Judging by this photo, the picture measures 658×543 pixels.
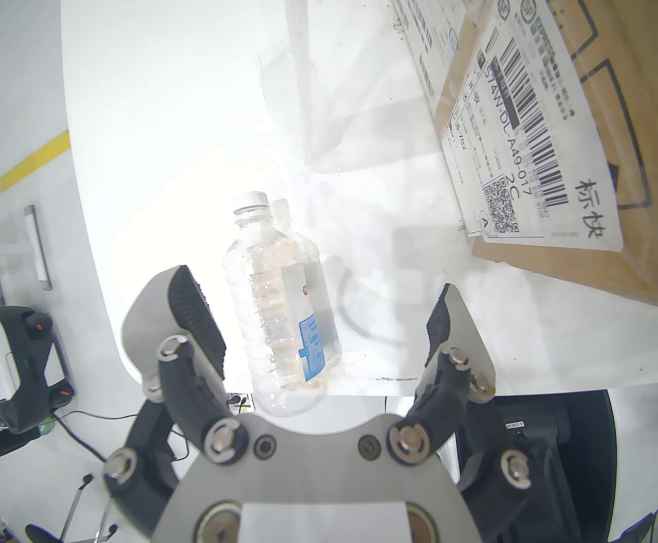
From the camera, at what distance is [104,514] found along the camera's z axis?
1.405 m

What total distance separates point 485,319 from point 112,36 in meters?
0.486

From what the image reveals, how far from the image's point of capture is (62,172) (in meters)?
1.134

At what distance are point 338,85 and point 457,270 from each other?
7.17 inches

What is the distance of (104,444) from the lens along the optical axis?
1.348m

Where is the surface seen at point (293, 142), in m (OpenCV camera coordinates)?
(-0.024, -0.118, 0.217)

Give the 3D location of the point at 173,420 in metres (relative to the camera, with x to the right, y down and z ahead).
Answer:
(-0.040, 0.040, 0.065)

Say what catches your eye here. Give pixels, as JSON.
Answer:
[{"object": "clear bottle", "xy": [280, 309]}]

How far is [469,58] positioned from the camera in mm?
100

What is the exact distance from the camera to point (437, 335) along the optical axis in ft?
0.348

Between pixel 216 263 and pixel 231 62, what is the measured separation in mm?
191

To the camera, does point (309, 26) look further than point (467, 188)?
Yes

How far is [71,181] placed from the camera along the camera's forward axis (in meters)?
1.126

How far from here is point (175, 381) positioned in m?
0.069

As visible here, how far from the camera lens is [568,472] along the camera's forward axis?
1.576 ft

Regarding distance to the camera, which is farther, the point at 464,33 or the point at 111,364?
the point at 111,364

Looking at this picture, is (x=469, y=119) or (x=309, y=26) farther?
(x=309, y=26)

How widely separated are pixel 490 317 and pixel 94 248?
0.447m
